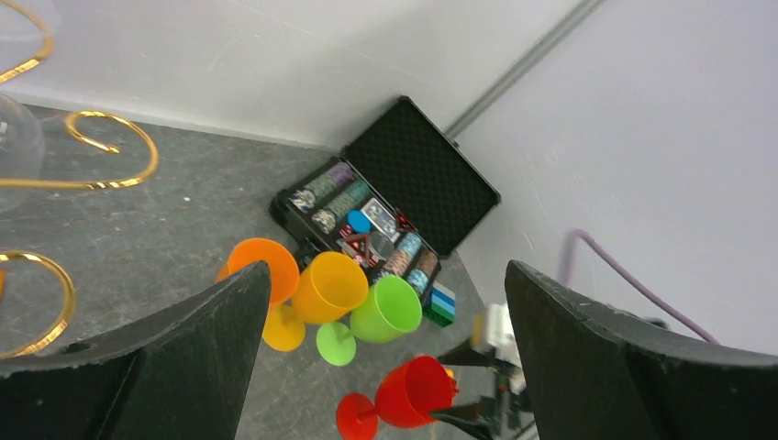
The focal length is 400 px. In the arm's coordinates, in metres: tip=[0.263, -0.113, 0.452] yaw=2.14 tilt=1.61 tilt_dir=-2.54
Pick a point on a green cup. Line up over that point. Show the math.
Green cup: at (379, 321)
Where the gripper would land: below the image
Gap right in the image ≈ 0.196 m
Gap up in the image ≈ 0.168 m
Image right, in the arm's axes = (cos(yaw), sin(yaw)) = (cos(2.14), sin(2.14)) = (-0.539, 0.842)
Image up, in the arm's axes = (-sin(yaw), cos(yaw)) = (-0.842, -0.539)
Move = gap right × image right + gap up × image up = 0.196 × (-0.539, 0.842) + 0.168 × (-0.842, -0.539) = (-0.247, 0.074) m
New position = tip + move = (0.263, -0.113) + (-0.247, 0.074) = (0.016, -0.039) m
Distance to move = √((-0.247)² + 0.074²) = 0.258 m
Lined up already (within 0.02 m)? 0.258 ≥ 0.02, so no
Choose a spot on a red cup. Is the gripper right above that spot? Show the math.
Red cup: at (416, 390)
Where the gripper would land: below the image
Gap right in the image ≈ 0.282 m
Gap up in the image ≈ 0.105 m
Image right, in the arm's axes = (cos(yaw), sin(yaw)) = (cos(2.14), sin(2.14)) = (-0.539, 0.842)
Image up, in the arm's axes = (-sin(yaw), cos(yaw)) = (-0.842, -0.539)
Move = gap right × image right + gap up × image up = 0.282 × (-0.539, 0.842) + 0.105 × (-0.842, -0.539) = (-0.240, 0.181) m
New position = tip + move = (0.263, -0.113) + (-0.240, 0.181) = (0.023, 0.068) m
Distance to move = √((-0.240)² + 0.181²) = 0.301 m
Lined up (within 0.02 m)? 0.301 ≥ 0.02, so no
